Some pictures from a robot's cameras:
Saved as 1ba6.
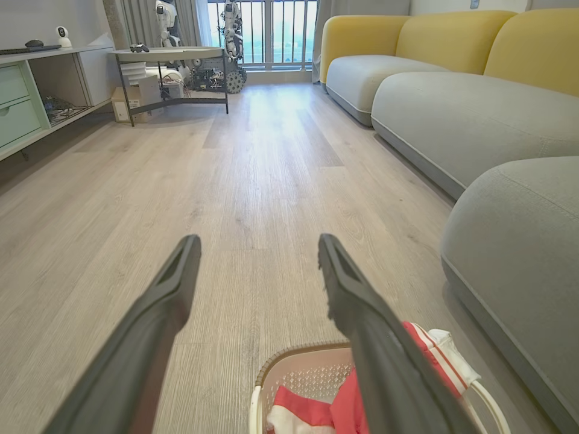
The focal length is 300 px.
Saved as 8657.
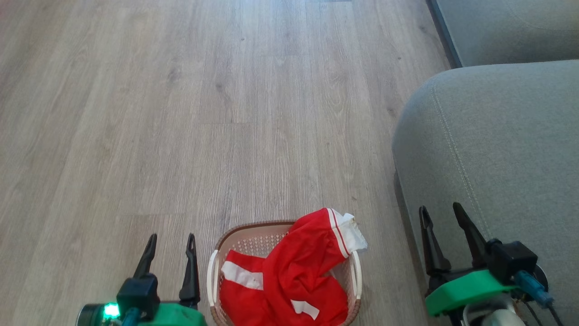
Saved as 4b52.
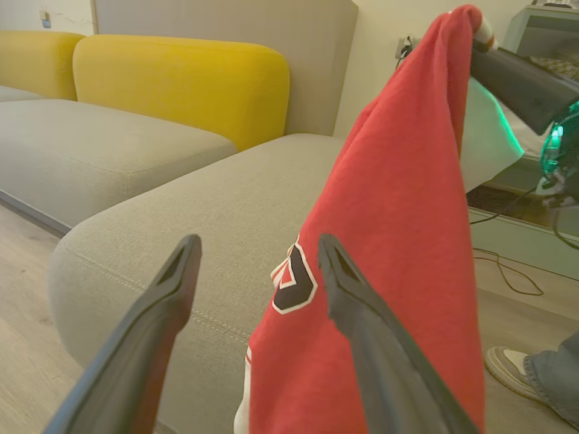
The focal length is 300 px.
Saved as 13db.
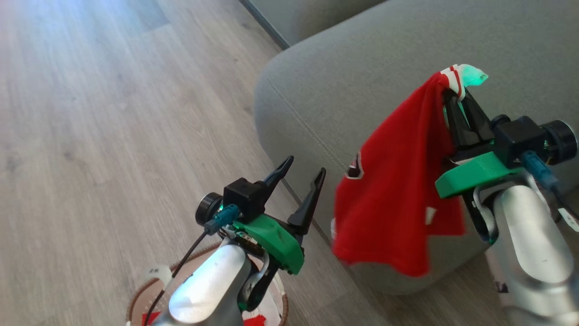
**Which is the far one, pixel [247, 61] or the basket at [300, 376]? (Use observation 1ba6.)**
pixel [247, 61]

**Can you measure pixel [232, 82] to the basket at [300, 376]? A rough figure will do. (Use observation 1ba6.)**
3.1 m

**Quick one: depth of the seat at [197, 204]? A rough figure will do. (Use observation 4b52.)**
0.5 m

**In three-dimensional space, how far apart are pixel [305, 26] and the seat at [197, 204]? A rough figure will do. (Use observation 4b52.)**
1.0 m

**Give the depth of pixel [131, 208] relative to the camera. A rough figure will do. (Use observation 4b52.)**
0.5 m

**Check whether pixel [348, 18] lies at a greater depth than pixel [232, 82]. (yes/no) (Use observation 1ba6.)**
no

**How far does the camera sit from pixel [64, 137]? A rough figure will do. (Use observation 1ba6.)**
1.8 m

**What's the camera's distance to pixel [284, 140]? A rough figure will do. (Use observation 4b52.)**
1.1 m

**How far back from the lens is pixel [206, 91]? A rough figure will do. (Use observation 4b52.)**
1.2 m

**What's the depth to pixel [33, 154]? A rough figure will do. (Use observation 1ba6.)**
1.6 m

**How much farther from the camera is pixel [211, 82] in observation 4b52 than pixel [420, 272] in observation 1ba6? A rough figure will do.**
0.3 m

